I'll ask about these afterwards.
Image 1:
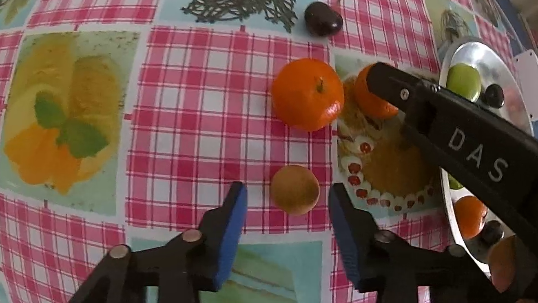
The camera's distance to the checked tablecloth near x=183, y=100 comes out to 0.14 m.
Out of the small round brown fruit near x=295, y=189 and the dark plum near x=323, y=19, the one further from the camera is the dark plum.
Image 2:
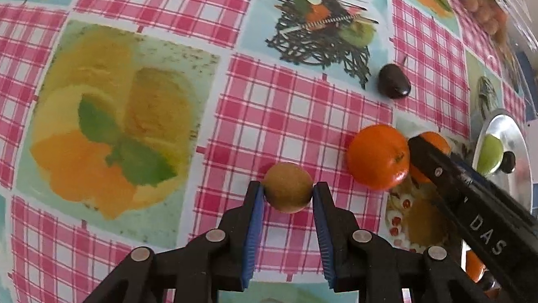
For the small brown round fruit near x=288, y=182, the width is 0.03 m.
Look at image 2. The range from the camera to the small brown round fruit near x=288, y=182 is 0.12 m.
